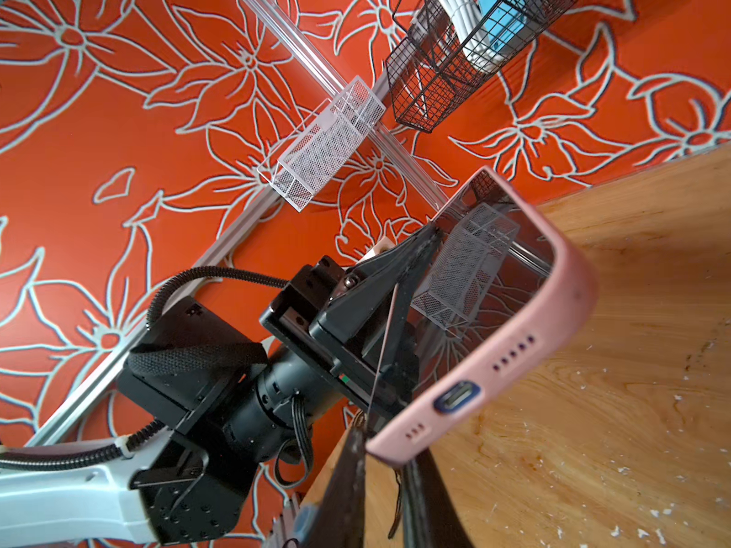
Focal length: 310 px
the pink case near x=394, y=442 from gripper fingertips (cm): 1.4
